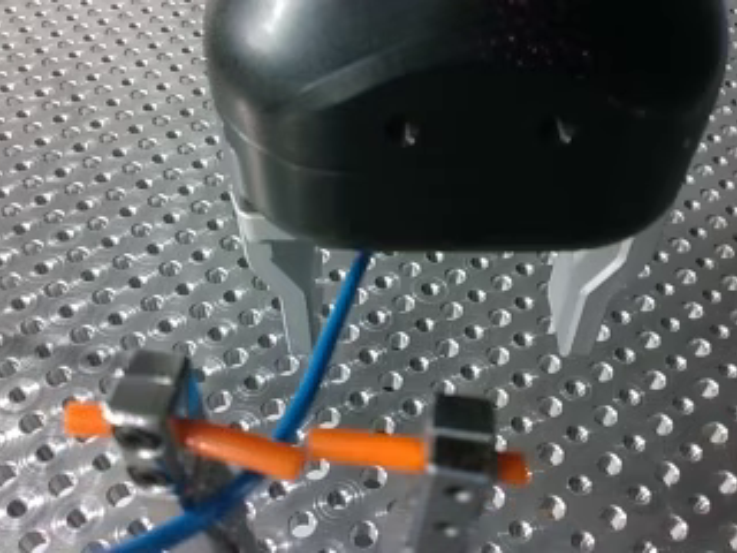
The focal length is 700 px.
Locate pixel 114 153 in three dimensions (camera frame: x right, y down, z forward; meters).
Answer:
(-0.127, -0.061, 0.354)

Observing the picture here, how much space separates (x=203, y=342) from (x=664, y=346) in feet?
0.605

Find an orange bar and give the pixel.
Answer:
(351, 450)

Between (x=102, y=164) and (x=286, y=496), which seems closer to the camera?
(x=286, y=496)

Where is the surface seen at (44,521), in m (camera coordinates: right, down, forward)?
(-0.102, 0.078, 0.224)

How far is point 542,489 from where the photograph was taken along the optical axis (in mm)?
237

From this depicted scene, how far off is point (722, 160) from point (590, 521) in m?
0.233

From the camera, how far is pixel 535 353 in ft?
0.907

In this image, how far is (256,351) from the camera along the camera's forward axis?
27.2 cm

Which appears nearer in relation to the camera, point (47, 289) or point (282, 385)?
point (282, 385)

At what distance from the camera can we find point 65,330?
276mm

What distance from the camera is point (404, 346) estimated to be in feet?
0.915

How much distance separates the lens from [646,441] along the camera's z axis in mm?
251

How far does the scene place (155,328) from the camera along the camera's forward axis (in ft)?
0.913

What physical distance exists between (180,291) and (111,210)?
0.060m

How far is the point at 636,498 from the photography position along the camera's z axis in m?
0.236

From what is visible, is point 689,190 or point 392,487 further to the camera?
point 689,190

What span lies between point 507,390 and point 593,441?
1.38 inches
